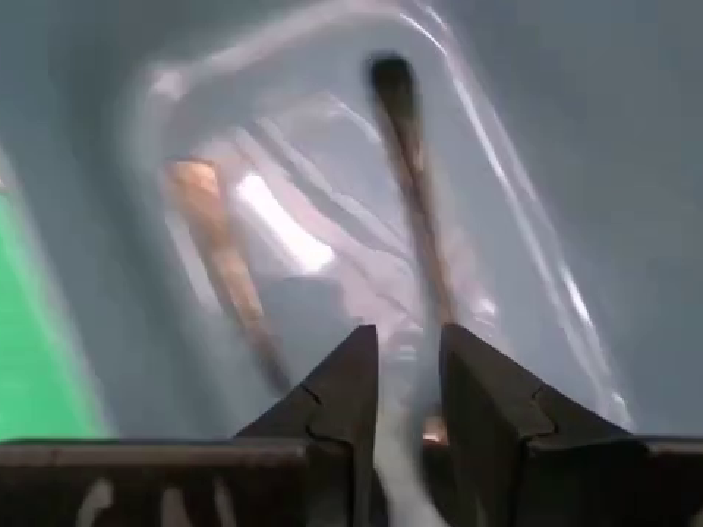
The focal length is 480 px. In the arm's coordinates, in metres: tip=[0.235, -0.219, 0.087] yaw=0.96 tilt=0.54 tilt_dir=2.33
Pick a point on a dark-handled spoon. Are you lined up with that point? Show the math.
Dark-handled spoon: pixel (415, 205)
Going straight down, the gripper lands at: (358, 347)
Gap right in the picture ≈ 0.024 m
Gap up in the picture ≈ 0.060 m
Picture right, in the arm's axes = (cos(yaw), sin(yaw)) = (cos(0.96), sin(0.96)) = (0.574, 0.819)
Picture up, in the arm's axes = (-sin(yaw), cos(yaw)) = (-0.819, 0.574)
Move = gap right × picture right + gap up × picture up = 0.024 × (0.574, 0.819) + 0.060 × (-0.819, 0.574) = (-0.035, 0.054) m
New position = tip + move = (0.235, -0.219) + (-0.035, 0.054) = (0.200, -0.165) m
Distance to move = √((-0.035)² + 0.054²) = 0.064 m
Lined up (within 0.02 m)? 0.064 ≥ 0.02, so no
